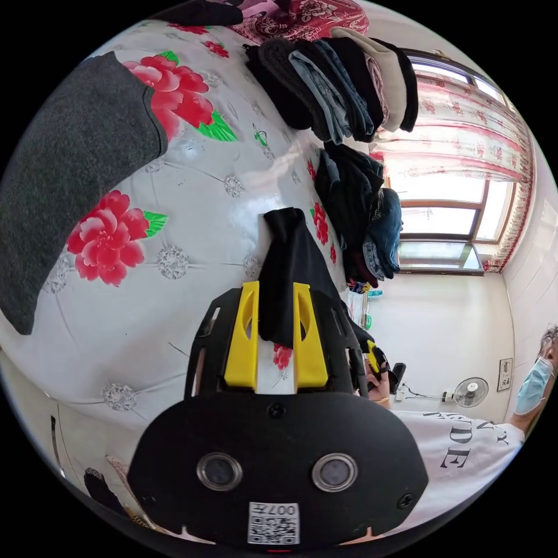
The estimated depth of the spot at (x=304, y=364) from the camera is 6.8 cm.
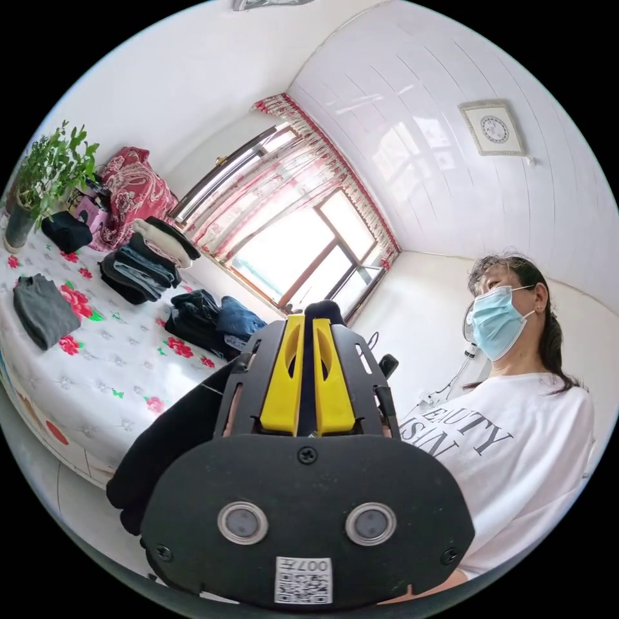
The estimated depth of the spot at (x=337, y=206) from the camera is 259.1 cm.
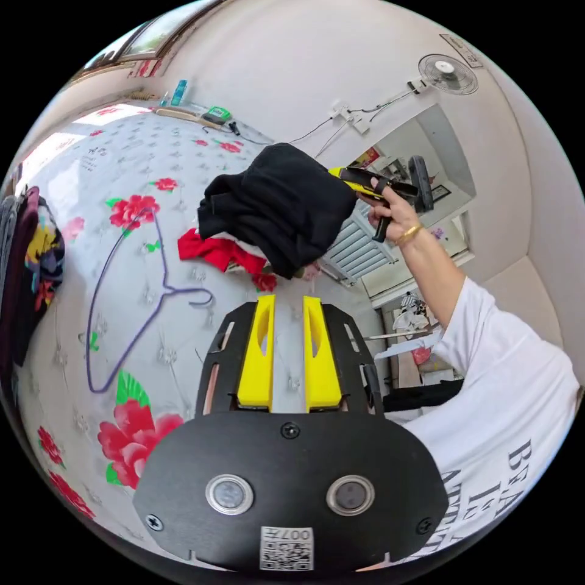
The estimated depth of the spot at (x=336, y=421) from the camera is 4.7 cm.
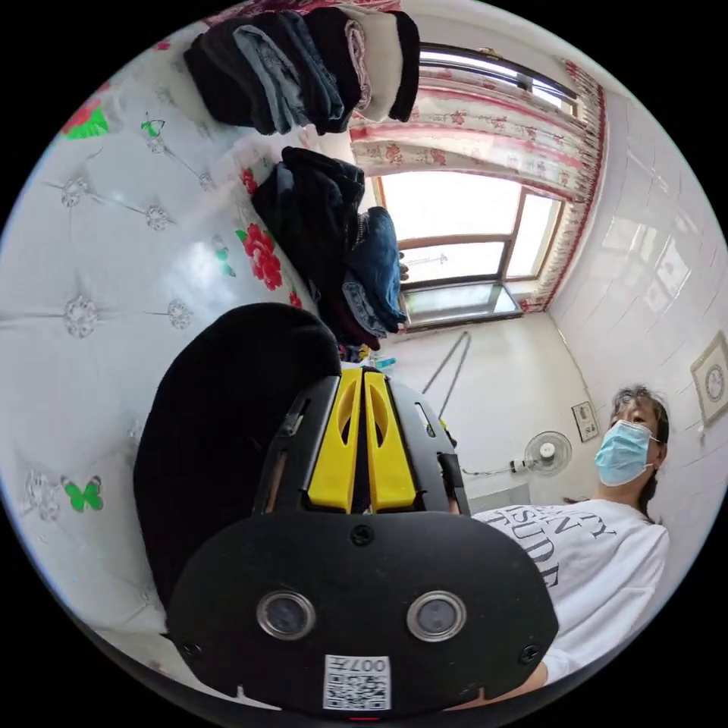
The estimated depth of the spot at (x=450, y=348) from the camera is 242.9 cm.
